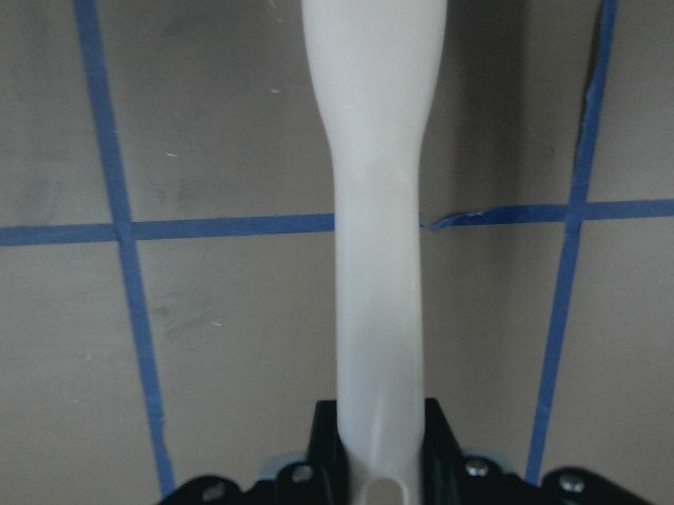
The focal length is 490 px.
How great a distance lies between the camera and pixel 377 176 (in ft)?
0.452

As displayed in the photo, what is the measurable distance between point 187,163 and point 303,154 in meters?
0.057

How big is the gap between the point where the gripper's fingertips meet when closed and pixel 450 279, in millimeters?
126

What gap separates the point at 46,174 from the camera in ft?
0.779

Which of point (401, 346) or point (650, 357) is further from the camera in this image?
point (650, 357)

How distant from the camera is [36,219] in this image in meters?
0.245

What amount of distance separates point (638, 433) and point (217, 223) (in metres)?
0.295

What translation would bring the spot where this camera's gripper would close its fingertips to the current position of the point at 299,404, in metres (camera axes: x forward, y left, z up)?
(0.133, 0.035, -0.032)

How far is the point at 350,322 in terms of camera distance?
13.8cm

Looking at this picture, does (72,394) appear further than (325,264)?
Yes

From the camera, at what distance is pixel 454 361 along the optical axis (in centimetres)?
28.8

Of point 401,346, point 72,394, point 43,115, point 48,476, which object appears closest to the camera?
point 401,346

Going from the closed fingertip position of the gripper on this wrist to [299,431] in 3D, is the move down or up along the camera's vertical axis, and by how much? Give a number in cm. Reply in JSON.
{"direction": "down", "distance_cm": 5.2}

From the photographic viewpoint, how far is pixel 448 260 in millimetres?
264

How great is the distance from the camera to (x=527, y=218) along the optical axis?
257 mm

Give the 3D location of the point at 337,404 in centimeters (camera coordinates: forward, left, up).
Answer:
(14.1, 0.0, -4.4)

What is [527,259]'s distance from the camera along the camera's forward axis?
0.266m

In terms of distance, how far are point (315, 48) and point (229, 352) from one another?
0.188m

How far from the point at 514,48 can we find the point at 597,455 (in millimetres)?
261

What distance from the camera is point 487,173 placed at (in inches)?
9.72

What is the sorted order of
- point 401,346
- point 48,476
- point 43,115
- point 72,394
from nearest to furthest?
point 401,346 → point 43,115 → point 72,394 → point 48,476

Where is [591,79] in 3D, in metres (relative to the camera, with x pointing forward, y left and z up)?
(0.229, -0.119, 0.082)

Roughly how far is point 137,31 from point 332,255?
13.9 centimetres

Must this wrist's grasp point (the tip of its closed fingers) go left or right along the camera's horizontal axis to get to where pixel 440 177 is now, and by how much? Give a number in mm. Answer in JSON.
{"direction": "right", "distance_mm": 40}

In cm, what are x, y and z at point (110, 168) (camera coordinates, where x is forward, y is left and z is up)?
(23.8, 11.1, 4.2)

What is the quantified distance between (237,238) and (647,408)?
27.5cm
